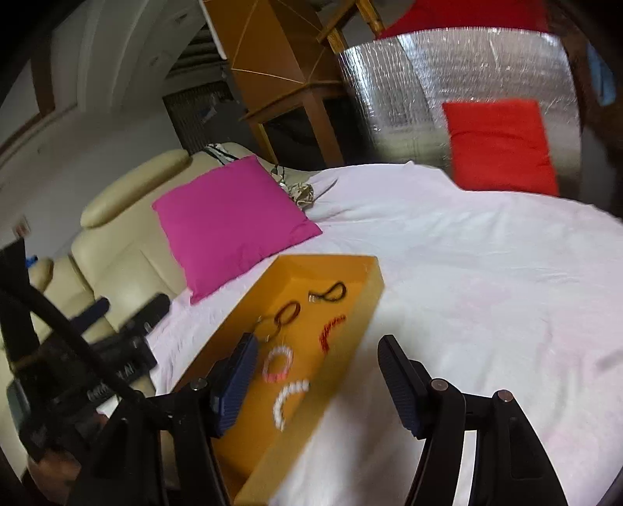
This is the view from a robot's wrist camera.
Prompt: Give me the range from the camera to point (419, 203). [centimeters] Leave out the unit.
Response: 55.6

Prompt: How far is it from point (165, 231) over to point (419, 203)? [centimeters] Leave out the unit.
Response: 69.5

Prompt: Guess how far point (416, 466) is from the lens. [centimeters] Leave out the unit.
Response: 16.2

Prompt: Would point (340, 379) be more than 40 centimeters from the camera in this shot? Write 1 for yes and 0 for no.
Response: 0

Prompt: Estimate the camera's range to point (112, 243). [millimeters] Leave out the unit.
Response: 598

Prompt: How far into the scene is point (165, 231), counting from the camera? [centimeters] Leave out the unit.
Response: 57.9

